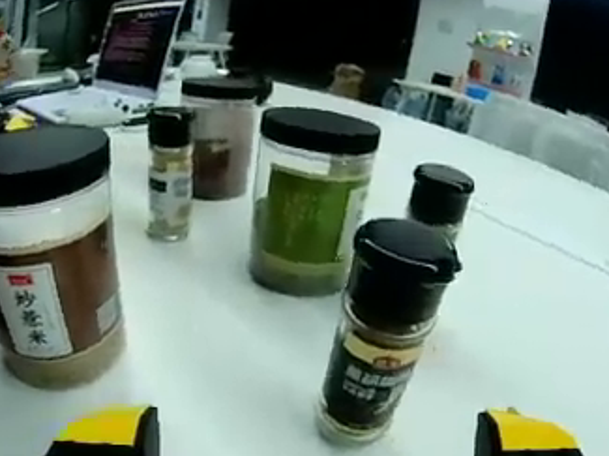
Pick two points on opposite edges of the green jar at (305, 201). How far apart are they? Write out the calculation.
True span ≈ 7.3 cm
Endpoints: (256, 192), (362, 213)
Span in the image = √((362 − 256)² + (213 − 192)²) = 108 px
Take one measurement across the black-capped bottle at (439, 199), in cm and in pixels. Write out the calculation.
True span ≈ 3.5 cm
Endpoints: (413, 191), (467, 209)
Span in the image = √((467 − 413)² + (209 − 191)²) = 57 px
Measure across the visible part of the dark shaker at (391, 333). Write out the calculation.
True span ≈ 3.5 cm
Endpoints: (339, 323), (426, 341)
Span in the image = √((426 − 339)² + (341 − 323)²) = 89 px
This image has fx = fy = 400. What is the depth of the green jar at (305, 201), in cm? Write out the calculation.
Depth = focal length × true span / span in the image = 400 × 7.3 / 108 = 27.0 cm
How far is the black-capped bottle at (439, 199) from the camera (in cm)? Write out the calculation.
Depth = focal length × true span / span in the image = 400 × 3.5 / 57 = 24.6 cm
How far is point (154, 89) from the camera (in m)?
0.745
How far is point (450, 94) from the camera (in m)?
3.433
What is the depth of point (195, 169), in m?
0.402
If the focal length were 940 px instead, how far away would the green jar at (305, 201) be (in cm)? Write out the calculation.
Depth = focal length × true span / span in the image = 940 × 7.3 / 108 = 63.5 cm
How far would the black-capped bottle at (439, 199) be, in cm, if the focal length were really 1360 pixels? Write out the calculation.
Depth = focal length × true span / span in the image = 1360 × 3.5 / 57 = 83.5 cm
